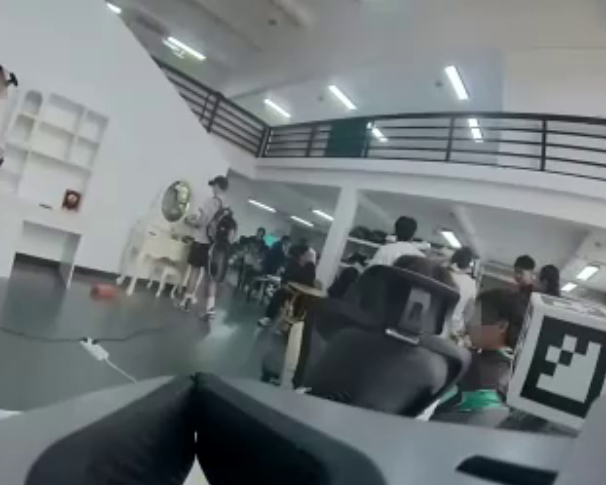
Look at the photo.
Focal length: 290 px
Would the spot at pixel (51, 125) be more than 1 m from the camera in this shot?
yes
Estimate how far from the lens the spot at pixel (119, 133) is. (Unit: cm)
About 294.2 cm.
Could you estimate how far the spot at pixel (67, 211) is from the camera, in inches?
It's roughly 101.9 in from the lens.
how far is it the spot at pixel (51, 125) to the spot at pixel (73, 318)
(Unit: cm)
~212.2 cm
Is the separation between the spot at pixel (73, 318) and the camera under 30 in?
no
